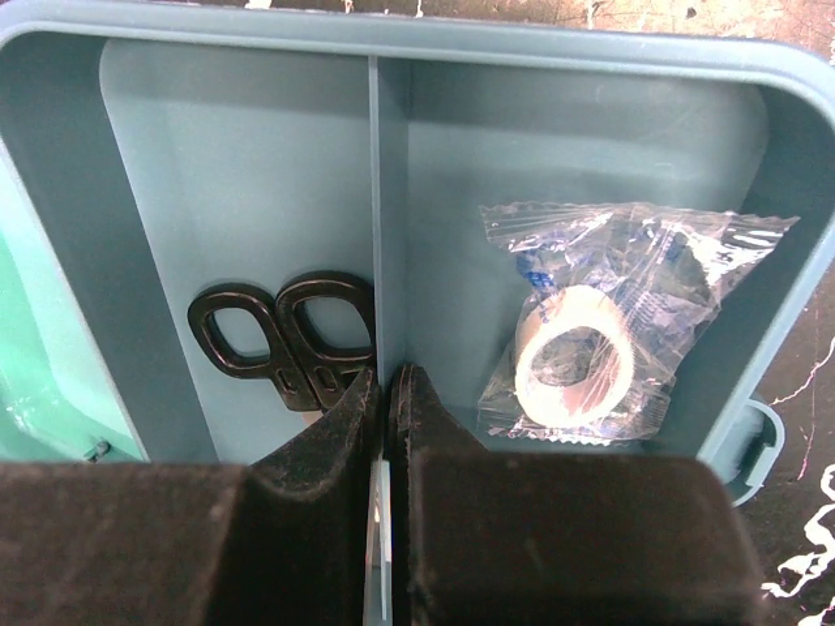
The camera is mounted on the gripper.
Query: How broad is the bagged tape roll? Tell me briefly.
Result: Around 29 millimetres, I'd say.
